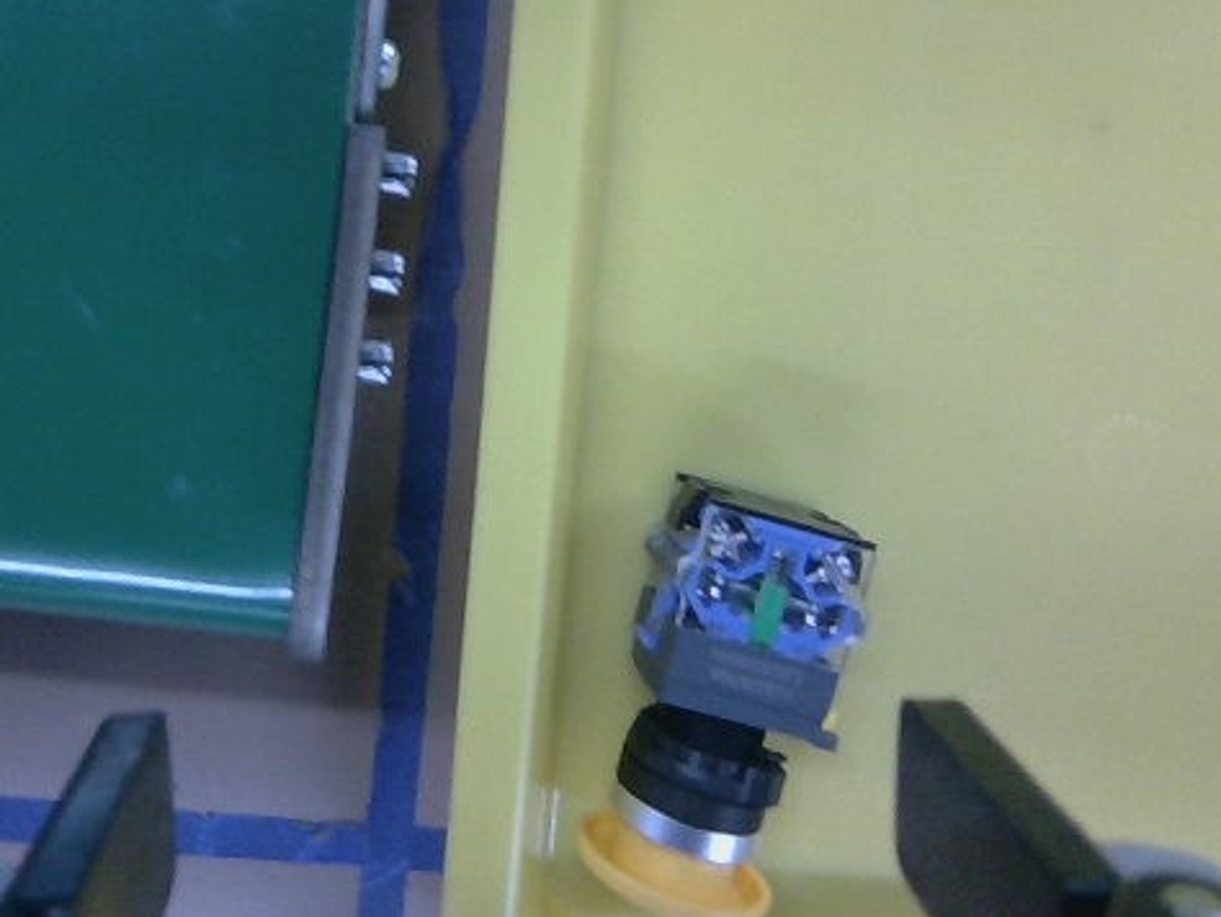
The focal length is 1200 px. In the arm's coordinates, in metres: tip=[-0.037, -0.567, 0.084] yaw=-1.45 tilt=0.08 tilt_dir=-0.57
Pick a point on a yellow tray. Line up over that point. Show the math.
Yellow tray: pixel (882, 168)
Where the gripper would land: (486, 598)
Offset right in the picture ≈ 0.084 m
Offset up in the picture ≈ 0.078 m
Picture right, in the arm's axes = (cos(yaw), sin(yaw)) = (cos(-1.45), sin(-1.45)) = (0.121, -0.993)
Picture up, in the arm's axes = (-sin(yaw), cos(yaw)) = (0.993, 0.121)
Move = offset right × picture right + offset up × picture up = 0.084 × (0.121, -0.993) + 0.078 × (0.993, 0.121) = (0.088, -0.074) m
Goal = tip + move = (-0.037, -0.567) + (0.088, -0.074) = (0.051, -0.641) m
Length of the move = √(0.088² + (-0.074)²) = 0.115 m
Lined up before the move (within 0.02 m)? 0.115 ≥ 0.02, so no
